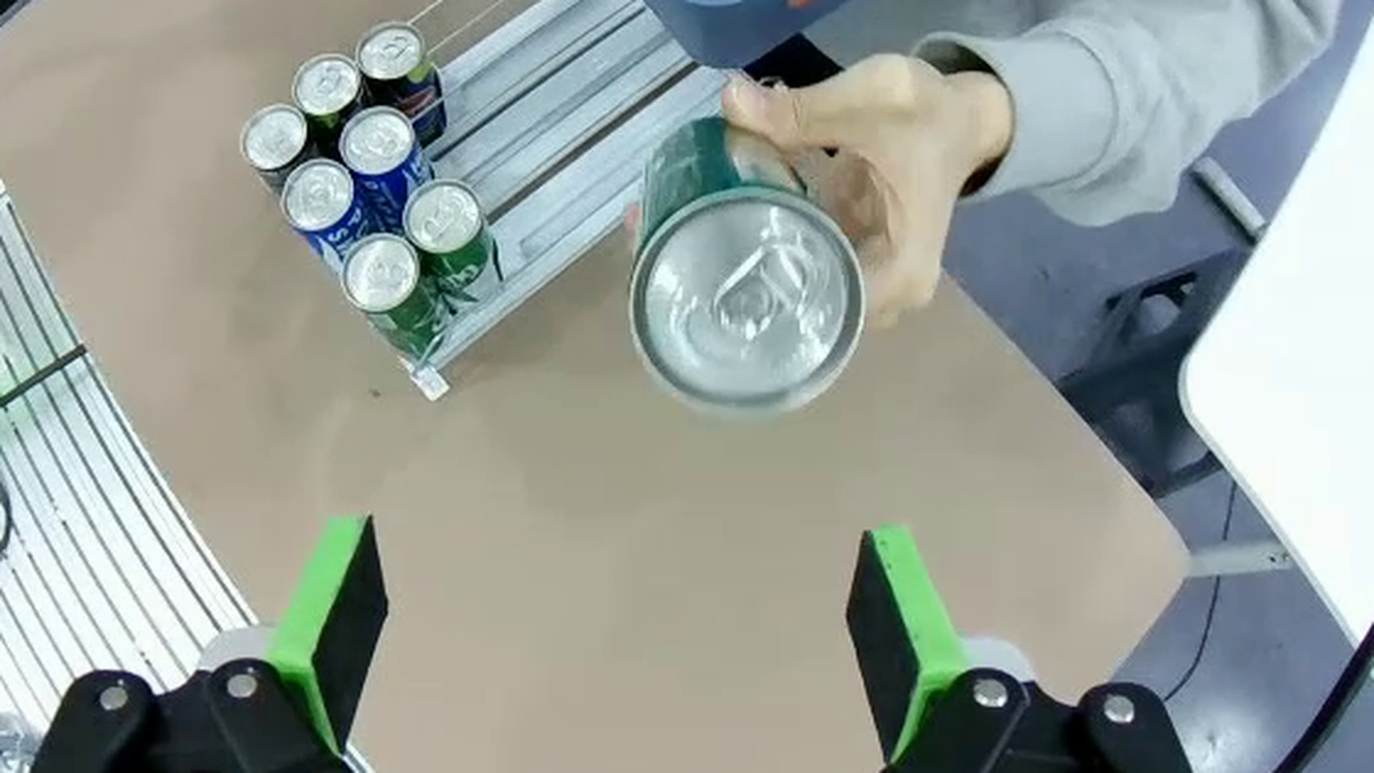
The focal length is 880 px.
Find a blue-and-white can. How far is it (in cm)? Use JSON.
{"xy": [383, 153], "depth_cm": 57.4}
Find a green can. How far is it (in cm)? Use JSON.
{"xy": [388, 288], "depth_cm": 54.7}
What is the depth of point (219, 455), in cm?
65.6
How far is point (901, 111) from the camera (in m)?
0.302
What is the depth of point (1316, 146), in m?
0.737
